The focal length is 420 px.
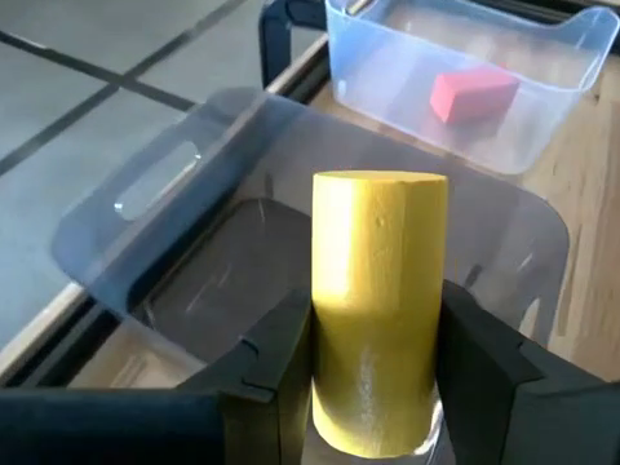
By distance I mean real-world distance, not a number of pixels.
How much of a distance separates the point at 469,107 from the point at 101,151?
1608mm

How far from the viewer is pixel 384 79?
31.6cm

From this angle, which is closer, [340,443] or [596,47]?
[340,443]

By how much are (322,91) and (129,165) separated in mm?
209

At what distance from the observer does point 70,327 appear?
22.9cm

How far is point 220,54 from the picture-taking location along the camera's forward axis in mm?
2039

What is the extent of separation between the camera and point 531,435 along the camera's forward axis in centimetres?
5.8

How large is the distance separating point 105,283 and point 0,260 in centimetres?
139.5

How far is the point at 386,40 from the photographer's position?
0.953ft

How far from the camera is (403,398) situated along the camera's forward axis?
8.7 centimetres

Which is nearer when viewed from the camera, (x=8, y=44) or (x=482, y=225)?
(x=482, y=225)

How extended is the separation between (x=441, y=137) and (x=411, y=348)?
26.9cm

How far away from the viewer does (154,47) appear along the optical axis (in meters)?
2.092

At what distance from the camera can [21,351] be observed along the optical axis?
0.216 m

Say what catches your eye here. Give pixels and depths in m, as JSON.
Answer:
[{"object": "yellow block", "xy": [379, 310], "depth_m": 0.083}]

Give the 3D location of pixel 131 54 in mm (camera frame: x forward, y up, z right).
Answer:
(2041, 848, -850)

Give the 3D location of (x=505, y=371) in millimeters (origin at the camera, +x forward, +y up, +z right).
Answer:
(64, -22, 31)

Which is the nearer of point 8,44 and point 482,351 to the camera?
point 482,351
